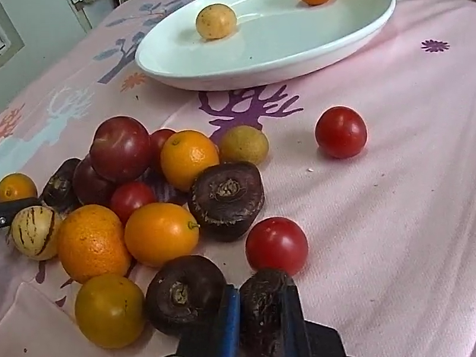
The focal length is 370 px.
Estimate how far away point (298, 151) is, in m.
0.227
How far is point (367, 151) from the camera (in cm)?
21.3
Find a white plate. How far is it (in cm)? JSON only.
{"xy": [283, 37], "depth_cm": 32.2}
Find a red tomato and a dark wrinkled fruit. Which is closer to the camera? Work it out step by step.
Red tomato: at (276, 244), depth ~ 15.9 cm
Dark wrinkled fruit: at (227, 195), depth ~ 19.5 cm
Compare the depths: 15.9 < 19.5
Answer: red tomato
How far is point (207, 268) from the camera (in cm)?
16.8
